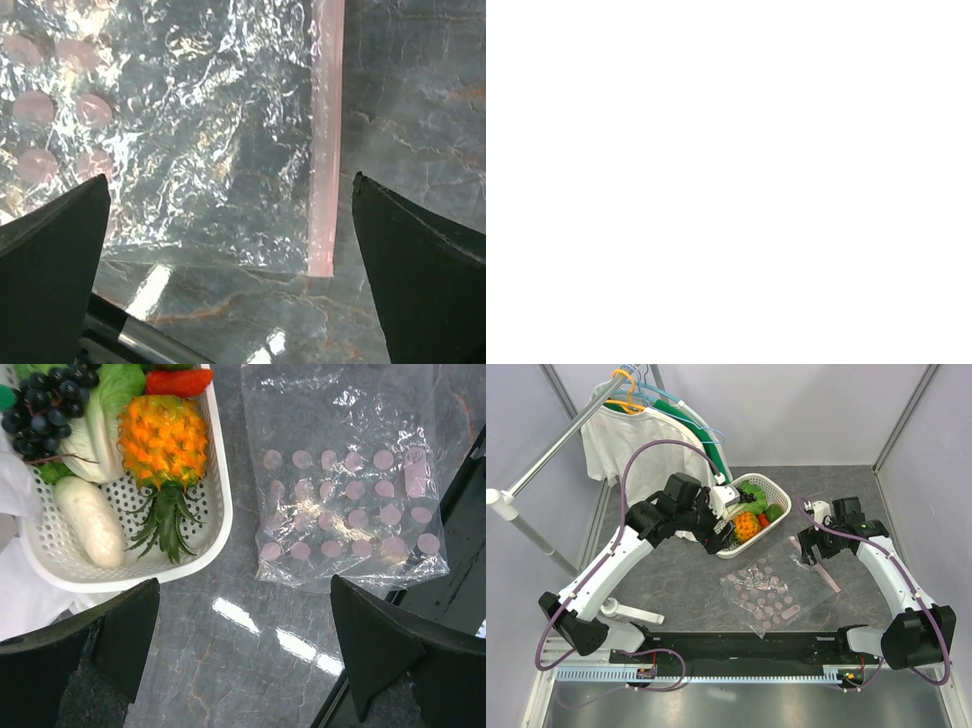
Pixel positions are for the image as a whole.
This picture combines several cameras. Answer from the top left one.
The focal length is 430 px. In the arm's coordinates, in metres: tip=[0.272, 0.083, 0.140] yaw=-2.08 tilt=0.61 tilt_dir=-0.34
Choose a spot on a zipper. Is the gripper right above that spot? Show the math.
Zipper: pixel (326, 73)
Spot straight below the gripper: (254, 108)
Offset right in the picture: about 0.045 m
Offset up in the picture: about 0.023 m
Picture right, in the arm's axes = (cos(yaw), sin(yaw)) = (cos(-2.08), sin(-2.08)) = (-0.487, -0.873)
Picture up, in the arm's axes = (-sin(yaw), cos(yaw)) = (0.873, -0.487)
Move = offset right * picture right + offset up * picture up = 0.045 * (-0.487, -0.873) + 0.023 * (0.873, -0.487) = (-0.002, -0.050) m
New position = tip + move = (0.272, 0.083) + (-0.002, -0.050) = (0.270, 0.033) m
Distance to move = sqrt((-0.002)^2 + (-0.050)^2) = 0.050 m
Lined up (within 0.02 m)? 0.050 >= 0.02, so no
